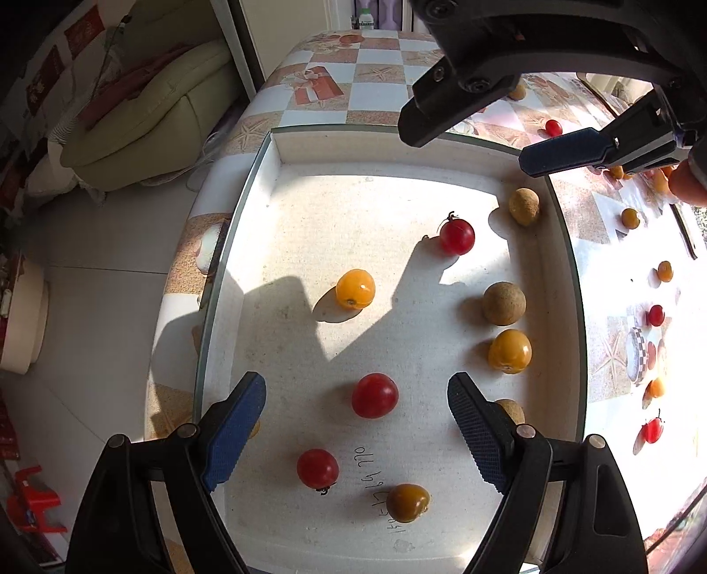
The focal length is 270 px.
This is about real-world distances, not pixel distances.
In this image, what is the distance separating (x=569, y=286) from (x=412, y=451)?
0.138 m

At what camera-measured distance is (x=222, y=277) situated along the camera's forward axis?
5.49 inches

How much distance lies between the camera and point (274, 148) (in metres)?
0.179

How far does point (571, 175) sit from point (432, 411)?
0.868 ft

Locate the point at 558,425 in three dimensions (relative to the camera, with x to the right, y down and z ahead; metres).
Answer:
(0.124, 0.076, 0.121)

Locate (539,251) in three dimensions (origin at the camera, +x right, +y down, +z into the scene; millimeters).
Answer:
(135, -37, 166)

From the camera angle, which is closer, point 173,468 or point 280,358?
point 173,468

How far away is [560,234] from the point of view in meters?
0.141

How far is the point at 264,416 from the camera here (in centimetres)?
14.3

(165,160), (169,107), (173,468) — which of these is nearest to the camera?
(173,468)

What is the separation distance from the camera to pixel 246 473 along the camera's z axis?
0.133 m

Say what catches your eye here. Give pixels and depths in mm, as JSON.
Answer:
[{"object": "white tray", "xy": [561, 283], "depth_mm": 140}, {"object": "red tomato", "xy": [374, 395], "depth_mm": 125}]

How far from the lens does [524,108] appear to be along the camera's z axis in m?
0.224

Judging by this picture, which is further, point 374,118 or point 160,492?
point 374,118

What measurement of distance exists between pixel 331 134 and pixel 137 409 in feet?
3.494

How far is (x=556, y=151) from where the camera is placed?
0.098 meters

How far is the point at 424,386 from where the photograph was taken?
0.143 meters

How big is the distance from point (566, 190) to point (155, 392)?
38.4 centimetres
